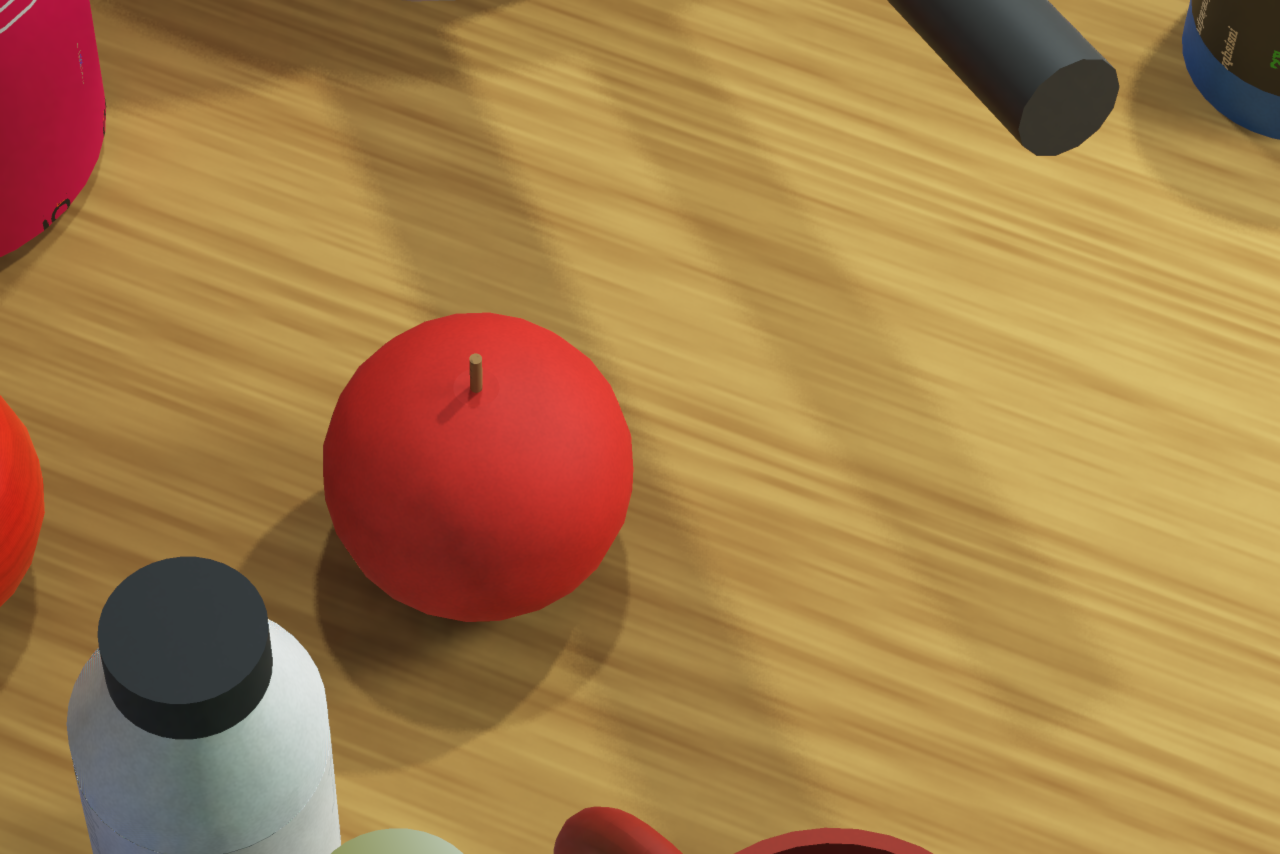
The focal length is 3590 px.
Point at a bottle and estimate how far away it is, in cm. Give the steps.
Position in the image: (200, 722)
Edges: (68, 705), (326, 705)
Size in pixels = 326 - 68 = 258 px
Real size ≈ 4.7 cm
Depth = focal length · real size / size in pixels = 3590 · 4.7 / 258 = 65.4 cm
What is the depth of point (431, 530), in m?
0.710
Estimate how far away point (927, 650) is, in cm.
75.1
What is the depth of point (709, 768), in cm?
73.5
